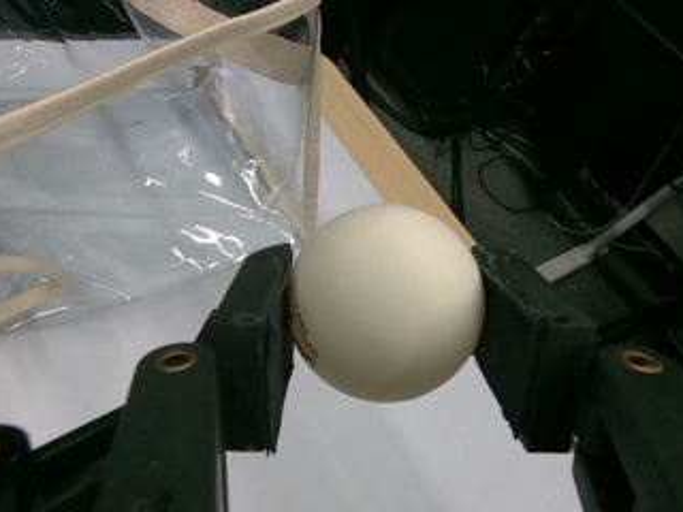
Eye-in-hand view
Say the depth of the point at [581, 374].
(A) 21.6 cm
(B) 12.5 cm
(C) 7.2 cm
C
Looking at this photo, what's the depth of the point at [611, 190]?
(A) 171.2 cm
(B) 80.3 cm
A
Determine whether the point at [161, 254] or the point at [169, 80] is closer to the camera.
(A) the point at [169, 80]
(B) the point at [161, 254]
B
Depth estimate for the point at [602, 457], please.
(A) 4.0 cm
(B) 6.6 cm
B
